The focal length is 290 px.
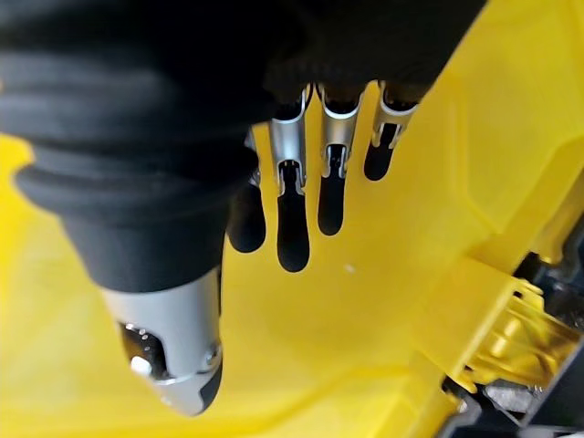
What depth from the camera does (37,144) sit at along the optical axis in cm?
6.0

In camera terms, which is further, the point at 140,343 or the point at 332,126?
the point at 332,126

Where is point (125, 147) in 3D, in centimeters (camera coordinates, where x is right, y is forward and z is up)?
(-2.5, 4.7, 1.4)

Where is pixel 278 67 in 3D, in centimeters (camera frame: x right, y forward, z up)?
(0.0, 6.4, 3.7)

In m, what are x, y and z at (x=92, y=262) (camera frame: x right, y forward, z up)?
(-0.043, 0.066, -0.007)

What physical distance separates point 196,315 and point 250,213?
5.3 cm

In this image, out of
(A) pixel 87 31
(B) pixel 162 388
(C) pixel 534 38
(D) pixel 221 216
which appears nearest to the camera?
(A) pixel 87 31

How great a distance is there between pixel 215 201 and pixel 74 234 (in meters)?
0.041

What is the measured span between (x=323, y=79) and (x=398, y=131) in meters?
0.081

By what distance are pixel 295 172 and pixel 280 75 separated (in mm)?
71

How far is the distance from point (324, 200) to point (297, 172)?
0.075 feet

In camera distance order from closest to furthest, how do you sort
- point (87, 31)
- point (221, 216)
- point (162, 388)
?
point (87, 31) → point (221, 216) → point (162, 388)

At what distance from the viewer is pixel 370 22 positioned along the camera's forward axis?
49mm

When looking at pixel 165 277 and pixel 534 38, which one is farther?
pixel 534 38

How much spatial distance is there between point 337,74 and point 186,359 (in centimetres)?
7.9

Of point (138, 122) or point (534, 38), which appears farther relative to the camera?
point (534, 38)

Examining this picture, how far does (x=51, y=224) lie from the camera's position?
11.8 cm

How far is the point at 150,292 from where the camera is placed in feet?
0.211

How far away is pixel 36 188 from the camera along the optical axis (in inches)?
2.63

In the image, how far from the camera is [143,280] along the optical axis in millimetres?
62

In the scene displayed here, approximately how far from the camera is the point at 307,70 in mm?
63

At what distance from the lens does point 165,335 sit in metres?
0.071

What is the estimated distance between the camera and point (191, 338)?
0.244 feet
